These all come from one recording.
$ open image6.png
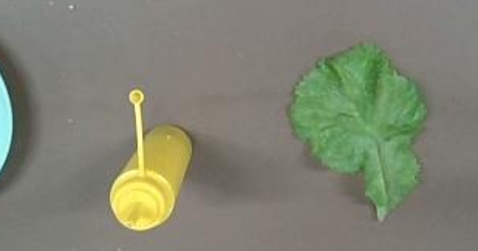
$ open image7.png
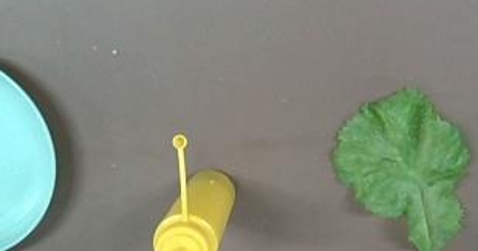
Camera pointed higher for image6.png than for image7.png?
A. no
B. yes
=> A. no
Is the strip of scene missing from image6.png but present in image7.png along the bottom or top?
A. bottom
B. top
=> B. top
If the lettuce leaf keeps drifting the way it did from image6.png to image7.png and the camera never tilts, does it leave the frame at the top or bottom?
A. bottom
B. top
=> A. bottom
